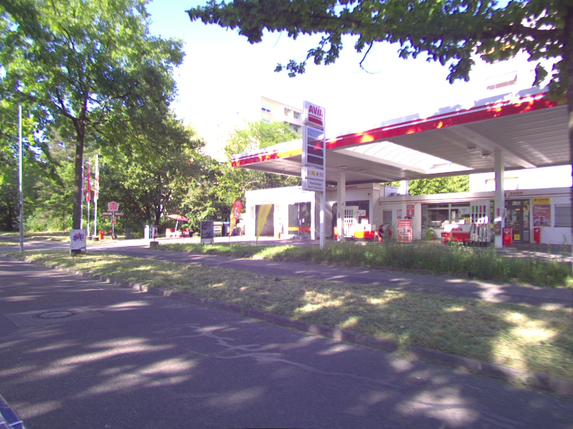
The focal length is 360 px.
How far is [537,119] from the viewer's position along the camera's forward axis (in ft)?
42.9

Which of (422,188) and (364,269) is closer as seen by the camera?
(364,269)

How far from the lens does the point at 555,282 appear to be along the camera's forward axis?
8.78 metres

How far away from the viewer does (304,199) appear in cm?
2975

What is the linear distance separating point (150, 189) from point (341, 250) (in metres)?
26.2

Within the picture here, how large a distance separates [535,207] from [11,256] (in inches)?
1112

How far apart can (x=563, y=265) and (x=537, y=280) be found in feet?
3.02

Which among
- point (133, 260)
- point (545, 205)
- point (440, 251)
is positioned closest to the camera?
point (440, 251)

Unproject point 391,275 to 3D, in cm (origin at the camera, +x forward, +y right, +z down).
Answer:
(1009, 291, 165)

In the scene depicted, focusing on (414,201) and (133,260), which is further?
(414,201)

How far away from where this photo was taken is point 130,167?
104 feet

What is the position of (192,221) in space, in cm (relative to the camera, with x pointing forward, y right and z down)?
(3599, -962, 68)

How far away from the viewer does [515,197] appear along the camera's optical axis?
22.2 m

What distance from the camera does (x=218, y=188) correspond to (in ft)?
119

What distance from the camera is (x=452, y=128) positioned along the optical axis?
557 inches

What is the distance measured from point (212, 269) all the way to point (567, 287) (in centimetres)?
887

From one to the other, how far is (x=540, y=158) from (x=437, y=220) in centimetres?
700

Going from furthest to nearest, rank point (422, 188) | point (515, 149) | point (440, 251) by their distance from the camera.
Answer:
point (422, 188) > point (515, 149) > point (440, 251)

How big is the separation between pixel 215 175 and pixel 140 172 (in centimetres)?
1009

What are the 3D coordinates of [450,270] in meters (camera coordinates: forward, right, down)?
(10.45, 4.68, 1.55)

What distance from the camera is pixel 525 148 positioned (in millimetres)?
17948

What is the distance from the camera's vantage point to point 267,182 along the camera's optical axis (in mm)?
42865
